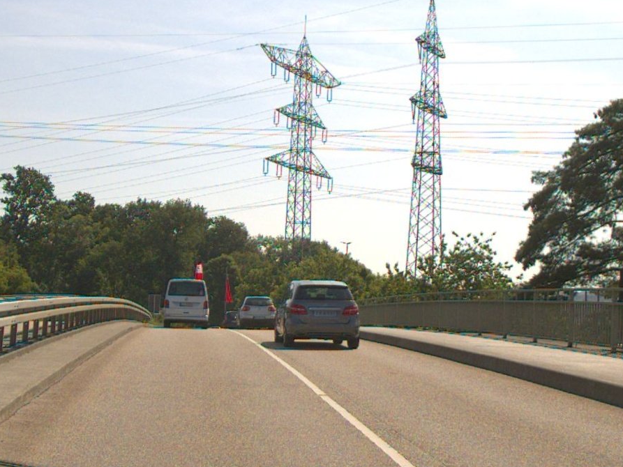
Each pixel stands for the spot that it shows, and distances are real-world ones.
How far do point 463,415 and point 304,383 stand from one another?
363 centimetres

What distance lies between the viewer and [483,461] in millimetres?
9185

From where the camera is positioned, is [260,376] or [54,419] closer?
[54,419]

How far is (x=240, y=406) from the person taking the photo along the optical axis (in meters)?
12.5

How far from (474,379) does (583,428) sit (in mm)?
5688

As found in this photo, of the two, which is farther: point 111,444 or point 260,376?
point 260,376

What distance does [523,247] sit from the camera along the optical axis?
3650cm

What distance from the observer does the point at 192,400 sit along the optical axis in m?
12.8

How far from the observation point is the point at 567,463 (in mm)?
9225

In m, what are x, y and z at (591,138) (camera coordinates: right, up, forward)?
(9.42, 3.06, 38.89)

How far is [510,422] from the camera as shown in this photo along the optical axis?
1164 cm

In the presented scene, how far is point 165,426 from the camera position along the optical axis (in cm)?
1046

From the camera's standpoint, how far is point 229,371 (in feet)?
56.8

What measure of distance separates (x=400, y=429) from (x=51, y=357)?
7.43 m

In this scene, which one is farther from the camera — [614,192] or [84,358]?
[614,192]

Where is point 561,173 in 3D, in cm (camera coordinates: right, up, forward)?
(835, 191, 3861)

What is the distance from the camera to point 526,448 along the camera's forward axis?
9.90m

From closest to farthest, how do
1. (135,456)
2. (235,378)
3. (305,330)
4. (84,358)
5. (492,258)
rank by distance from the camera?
1. (135,456)
2. (235,378)
3. (84,358)
4. (305,330)
5. (492,258)

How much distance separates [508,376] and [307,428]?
7448mm

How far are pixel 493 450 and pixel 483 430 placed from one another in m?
1.31

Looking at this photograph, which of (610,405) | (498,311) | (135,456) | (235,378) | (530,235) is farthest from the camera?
(530,235)

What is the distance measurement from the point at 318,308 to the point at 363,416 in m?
13.4

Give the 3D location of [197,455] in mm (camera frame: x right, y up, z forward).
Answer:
(-894, -1666, 8782)
